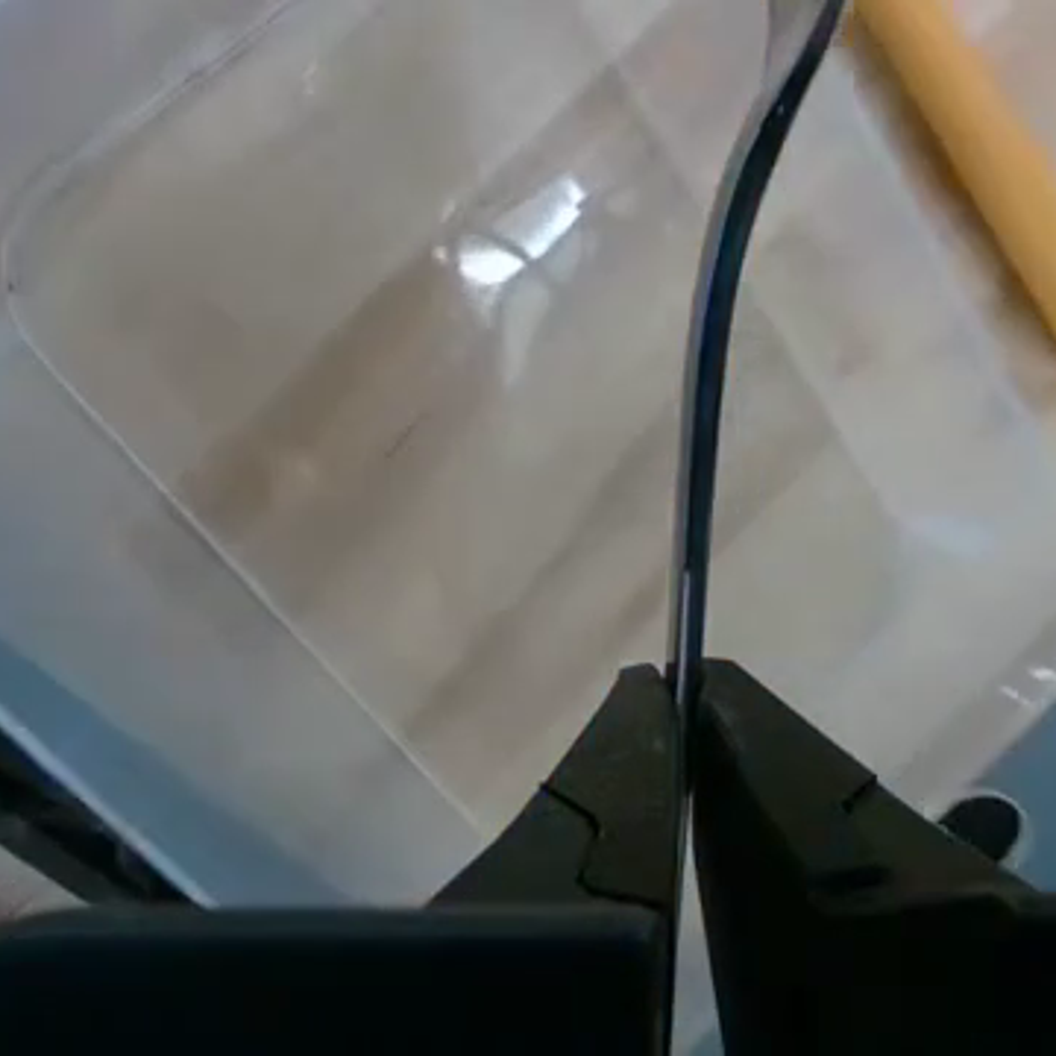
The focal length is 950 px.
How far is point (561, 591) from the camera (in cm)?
20.3
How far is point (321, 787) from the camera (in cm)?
20.1
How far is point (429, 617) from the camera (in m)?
0.198
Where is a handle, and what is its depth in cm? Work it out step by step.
Position in the image: (1036, 221)
Edges: (962, 187), (1038, 141)
Span in pixels = √((1038 − 962)² + (187 − 141)²) = 89 px
Actual span ≈ 1.8 cm
Distance = focal length × actual span ÷ span in pixels = 950 × 1.8 ÷ 89 = 19.2 cm
